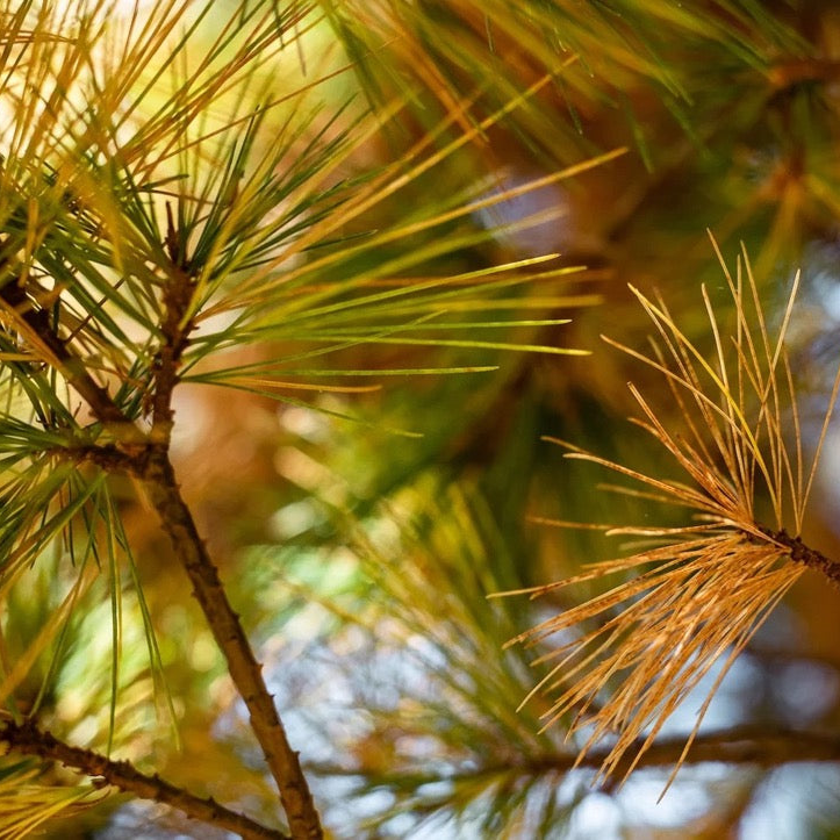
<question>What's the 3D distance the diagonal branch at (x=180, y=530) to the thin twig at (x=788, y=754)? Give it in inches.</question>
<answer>13.1 inches.</answer>
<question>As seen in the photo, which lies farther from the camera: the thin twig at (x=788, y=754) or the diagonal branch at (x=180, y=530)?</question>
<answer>The thin twig.</answer>
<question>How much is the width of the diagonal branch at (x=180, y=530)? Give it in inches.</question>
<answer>0.4 inches.</answer>
